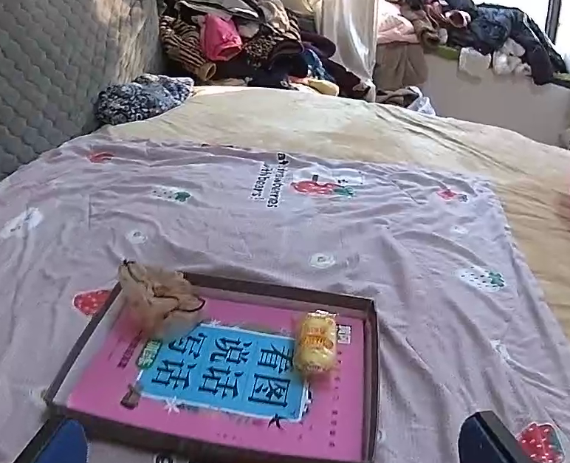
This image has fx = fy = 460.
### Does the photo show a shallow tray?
Yes

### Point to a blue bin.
No blue bin in view

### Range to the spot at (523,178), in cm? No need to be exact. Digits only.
108

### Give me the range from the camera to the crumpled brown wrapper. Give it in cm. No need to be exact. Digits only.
47

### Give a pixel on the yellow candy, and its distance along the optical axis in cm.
(317,343), 45 centimetres

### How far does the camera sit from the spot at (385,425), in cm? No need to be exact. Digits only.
39

